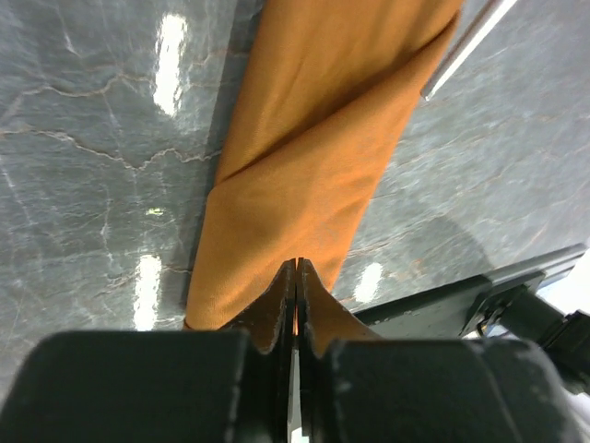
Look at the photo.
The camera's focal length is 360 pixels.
Query: So which is further, point (470, 87) or point (223, 100)?
Result: Point (470, 87).
Query: distance camera point (61, 137)
Result: 107 millimetres.
Query: Where along the depth axis is point (531, 175), counting from the camera?
Result: 326 millimetres.
Query: From this vantage point, how far off is point (181, 114)?
Result: 123 millimetres.
Query: Range to point (27, 186)?
Result: 109 millimetres.
Query: Give the depth of point (194, 29) relative to the camera.
Result: 111 millimetres.
Query: Please determine how far apart point (61, 137) and point (27, 186) are.
Result: 19 millimetres.
Query: Please estimate how far point (531, 175) lies from point (194, 29).
Result: 325 millimetres.
